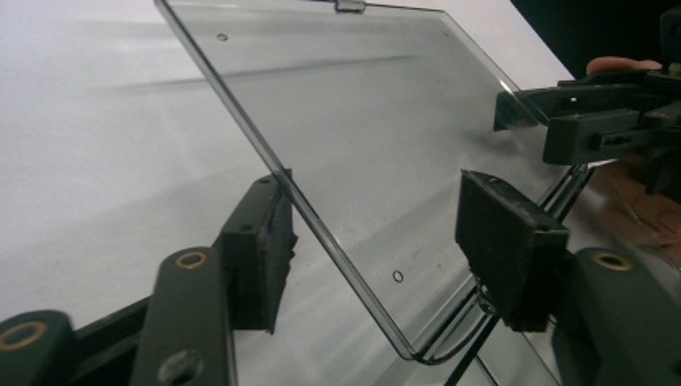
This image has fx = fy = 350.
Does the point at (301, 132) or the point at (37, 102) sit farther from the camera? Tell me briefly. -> Farther: the point at (301, 132)
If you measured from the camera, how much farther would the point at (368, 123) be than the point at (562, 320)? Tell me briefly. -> That's about 11.4cm.
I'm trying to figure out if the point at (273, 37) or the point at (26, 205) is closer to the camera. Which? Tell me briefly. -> The point at (26, 205), I think.
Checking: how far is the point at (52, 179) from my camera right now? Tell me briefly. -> Its depth is about 9.4cm.
